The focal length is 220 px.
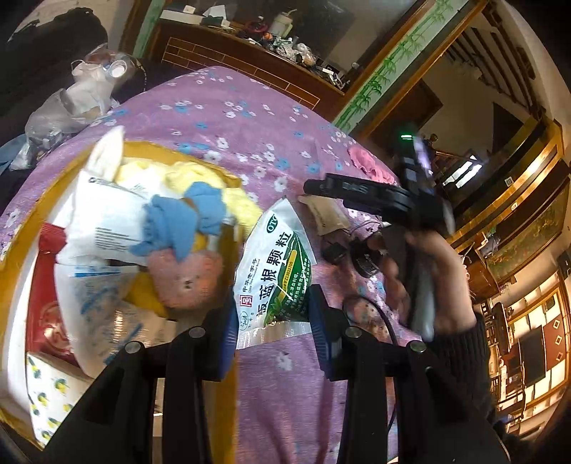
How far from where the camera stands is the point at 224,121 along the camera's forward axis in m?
0.36

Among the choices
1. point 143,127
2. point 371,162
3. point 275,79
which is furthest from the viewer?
point 275,79

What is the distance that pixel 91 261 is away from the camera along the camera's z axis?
0.11 m

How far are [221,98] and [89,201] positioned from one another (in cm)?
40.3

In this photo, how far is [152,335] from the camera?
0.360 ft

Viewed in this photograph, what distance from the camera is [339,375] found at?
0.06 meters

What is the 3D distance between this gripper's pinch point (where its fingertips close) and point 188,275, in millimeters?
59

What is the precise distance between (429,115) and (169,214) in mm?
4293

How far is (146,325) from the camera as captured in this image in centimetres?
10.9

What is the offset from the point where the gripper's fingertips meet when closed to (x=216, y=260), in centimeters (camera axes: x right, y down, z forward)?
(-4.4, -1.6, 2.9)

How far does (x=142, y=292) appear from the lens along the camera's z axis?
0.415 ft

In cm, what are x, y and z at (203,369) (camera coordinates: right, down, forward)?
(-2.5, 4.6, 6.3)

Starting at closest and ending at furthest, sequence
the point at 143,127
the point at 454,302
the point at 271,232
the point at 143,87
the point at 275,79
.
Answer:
the point at 271,232
the point at 454,302
the point at 143,127
the point at 143,87
the point at 275,79

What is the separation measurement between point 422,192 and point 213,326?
178mm

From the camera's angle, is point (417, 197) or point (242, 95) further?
point (242, 95)

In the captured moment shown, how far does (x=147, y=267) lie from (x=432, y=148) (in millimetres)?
3465

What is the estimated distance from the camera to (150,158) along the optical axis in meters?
0.20

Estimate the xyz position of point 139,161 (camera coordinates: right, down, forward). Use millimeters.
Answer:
(-145, -78, 195)

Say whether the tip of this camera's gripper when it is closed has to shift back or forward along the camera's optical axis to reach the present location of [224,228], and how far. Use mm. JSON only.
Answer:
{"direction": "forward", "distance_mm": 52}

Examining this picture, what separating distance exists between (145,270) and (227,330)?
91mm

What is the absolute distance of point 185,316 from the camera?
5.50 inches

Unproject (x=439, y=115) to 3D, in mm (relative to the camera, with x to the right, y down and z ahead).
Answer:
(2845, -2074, 2585)

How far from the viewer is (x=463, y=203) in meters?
1.57

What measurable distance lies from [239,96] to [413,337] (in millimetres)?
632

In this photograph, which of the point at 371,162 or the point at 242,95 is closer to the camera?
the point at 242,95

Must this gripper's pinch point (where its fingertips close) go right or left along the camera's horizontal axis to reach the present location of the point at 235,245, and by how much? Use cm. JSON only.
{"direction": "left", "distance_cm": 3.3}

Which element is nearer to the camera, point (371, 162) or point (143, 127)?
point (143, 127)
